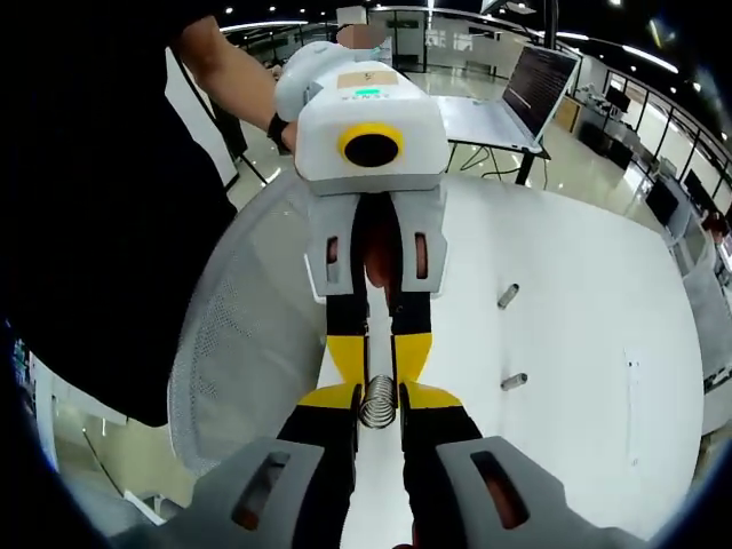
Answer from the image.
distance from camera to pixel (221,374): 23.2 centimeters.
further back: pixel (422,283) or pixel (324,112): Pixel (422,283).
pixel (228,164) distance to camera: 191.1 centimeters.
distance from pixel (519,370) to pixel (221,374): 40.4 centimeters.
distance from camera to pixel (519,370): 29.3 centimeters.
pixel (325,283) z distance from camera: 13.2 centimeters.
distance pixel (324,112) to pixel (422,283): 9.7 centimeters.
